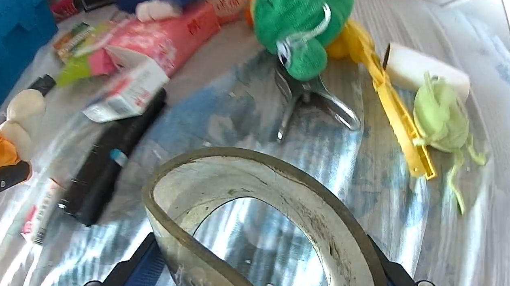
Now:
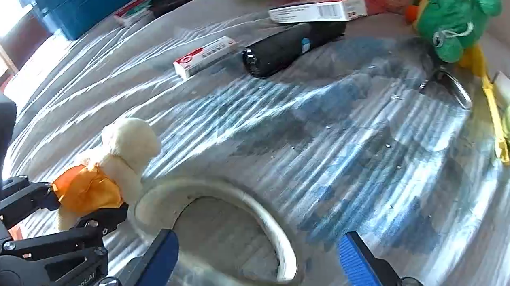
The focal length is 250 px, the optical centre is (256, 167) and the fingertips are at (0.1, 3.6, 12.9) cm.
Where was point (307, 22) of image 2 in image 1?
[115, 120]
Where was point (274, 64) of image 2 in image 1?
[97, 200]
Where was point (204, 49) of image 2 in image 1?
[37, 208]
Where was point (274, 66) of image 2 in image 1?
[98, 202]
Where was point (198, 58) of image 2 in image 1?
[35, 223]
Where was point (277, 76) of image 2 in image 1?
[106, 214]
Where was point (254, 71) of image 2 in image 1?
[83, 219]
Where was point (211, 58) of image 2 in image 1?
[45, 218]
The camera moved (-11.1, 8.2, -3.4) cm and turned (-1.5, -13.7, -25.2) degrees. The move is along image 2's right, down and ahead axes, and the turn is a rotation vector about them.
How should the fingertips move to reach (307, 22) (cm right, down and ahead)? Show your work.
Match in image 1: (115, 120)
Lens distortion: too large to triangulate
Depth by eye ≈ 26.0 cm
Right of the camera ≈ 6.1 cm
Down from the camera ≈ -17.5 cm
From the fingertips = (right, down, depth) − fingertips = (6.1, -17.5, 26.0) − (0.1, 3.6, 12.9) = (6.0, -21.1, 13.1) cm
Between the fingers? no
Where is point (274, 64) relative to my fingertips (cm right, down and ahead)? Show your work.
Match in image 1: (97, 200)
Lens distortion: too large to triangulate
Depth by eye ≈ 24.3 cm
Right of the camera ≈ 1.9 cm
Down from the camera ≈ -10.7 cm
From the fingertips = (right, down, depth) − fingertips = (1.9, -10.7, 24.3) − (0.1, 3.6, 12.9) = (1.8, -14.3, 11.4) cm
Between the fingers? no
